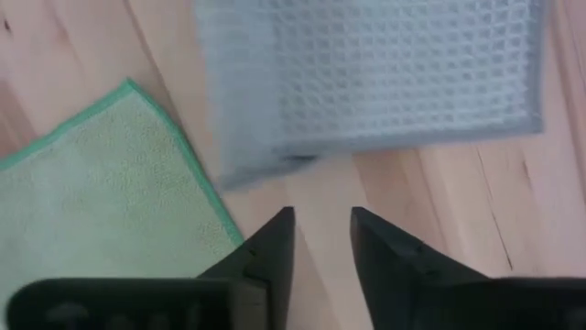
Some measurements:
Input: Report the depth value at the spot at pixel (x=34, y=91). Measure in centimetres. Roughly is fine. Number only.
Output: 18
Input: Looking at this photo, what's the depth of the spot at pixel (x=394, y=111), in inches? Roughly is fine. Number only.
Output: 6
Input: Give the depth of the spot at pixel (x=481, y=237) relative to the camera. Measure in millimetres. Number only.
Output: 172
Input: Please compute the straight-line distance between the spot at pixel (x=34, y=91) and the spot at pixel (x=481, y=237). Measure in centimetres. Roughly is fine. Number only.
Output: 28
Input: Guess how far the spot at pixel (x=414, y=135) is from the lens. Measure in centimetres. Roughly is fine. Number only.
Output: 15
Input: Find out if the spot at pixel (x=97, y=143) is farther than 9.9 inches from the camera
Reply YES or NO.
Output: NO
